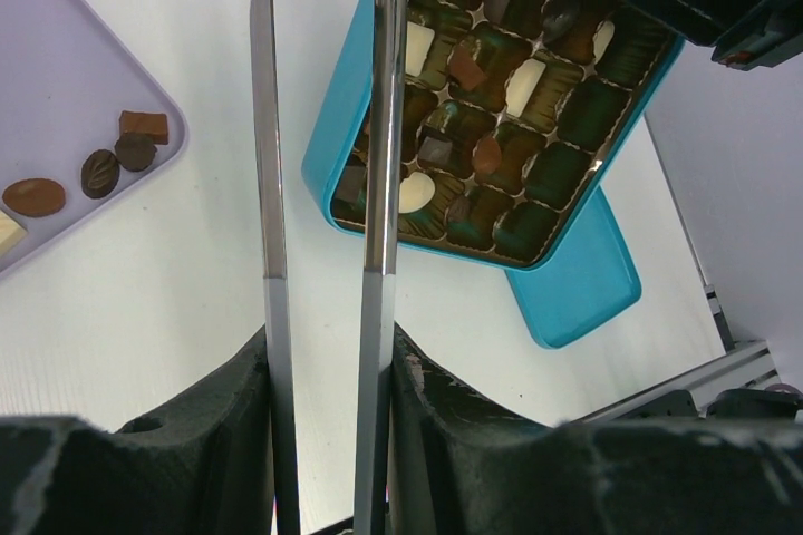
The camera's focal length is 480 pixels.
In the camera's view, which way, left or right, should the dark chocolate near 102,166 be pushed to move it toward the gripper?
Right
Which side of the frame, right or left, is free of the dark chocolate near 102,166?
Right
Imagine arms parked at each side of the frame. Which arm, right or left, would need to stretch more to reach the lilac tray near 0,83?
Right
